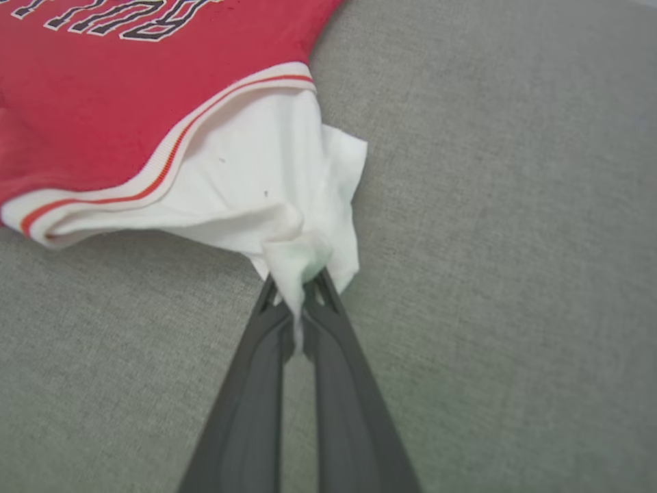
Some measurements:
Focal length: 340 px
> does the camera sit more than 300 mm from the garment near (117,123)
no
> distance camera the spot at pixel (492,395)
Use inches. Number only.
5.6
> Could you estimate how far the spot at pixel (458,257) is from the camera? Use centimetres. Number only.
16.3
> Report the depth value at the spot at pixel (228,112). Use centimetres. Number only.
16.5
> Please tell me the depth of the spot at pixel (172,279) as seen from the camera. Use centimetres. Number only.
14.1
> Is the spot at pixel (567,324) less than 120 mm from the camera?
no
